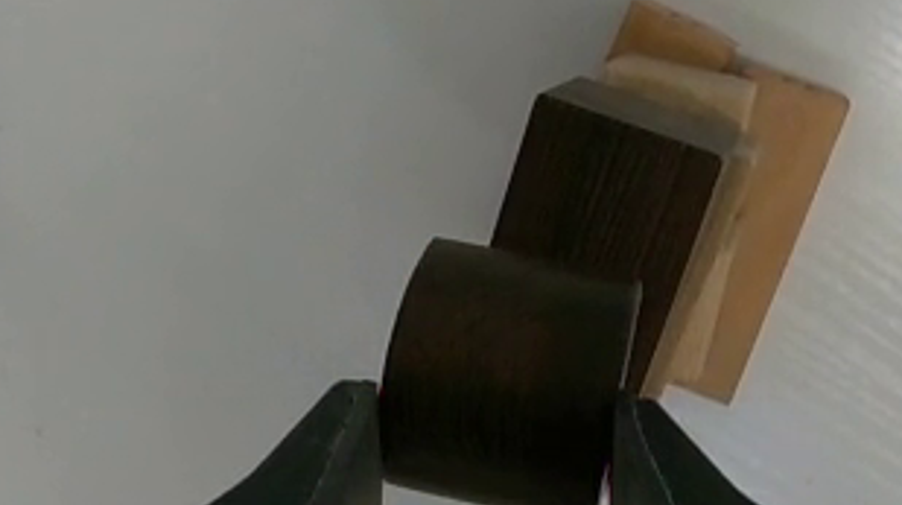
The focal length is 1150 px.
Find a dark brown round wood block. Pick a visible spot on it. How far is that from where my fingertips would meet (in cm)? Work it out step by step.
Where the fingertips would meet: pixel (489, 414), depth ≈ 14.9 cm
Dark brown round wood block: pixel (506, 357), depth ≈ 14.5 cm
Ahead = object depth − fingertip depth = 14.5 − 14.9 = -0.4 cm
Right of the fingertips ≈ 0.2 cm
Down from the fingertips ≈ -0.8 cm
Total distance = √(ahead² + right² + down²) = √((-0.4)² + 0.2² + (-0.8)²) = 0.9 cm
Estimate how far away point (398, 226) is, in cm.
29.3
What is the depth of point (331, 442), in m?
0.119
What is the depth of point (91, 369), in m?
0.329
